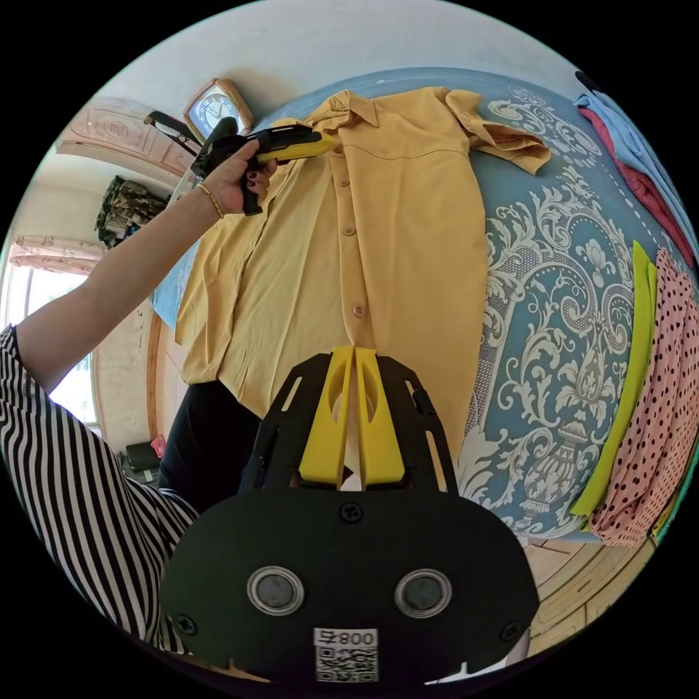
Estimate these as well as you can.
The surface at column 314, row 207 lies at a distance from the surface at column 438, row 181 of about 19.9 cm.
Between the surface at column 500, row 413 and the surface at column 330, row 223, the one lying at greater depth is the surface at column 330, row 223.
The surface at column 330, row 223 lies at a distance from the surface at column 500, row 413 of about 32.8 cm.
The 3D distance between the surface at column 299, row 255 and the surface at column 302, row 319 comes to 10.4 cm.
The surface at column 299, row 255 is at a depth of 28.8 cm.
